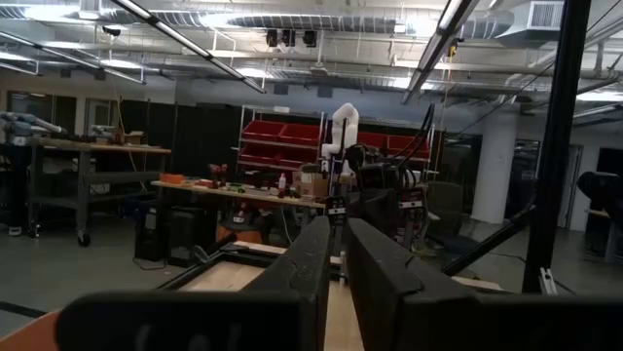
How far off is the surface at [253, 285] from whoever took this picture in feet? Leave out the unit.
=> 0.2
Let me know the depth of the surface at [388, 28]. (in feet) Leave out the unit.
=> 11.8
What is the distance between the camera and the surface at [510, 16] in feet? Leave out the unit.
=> 10.5
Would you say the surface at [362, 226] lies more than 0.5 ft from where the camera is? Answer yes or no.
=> No
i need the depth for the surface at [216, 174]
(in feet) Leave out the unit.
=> 11.3
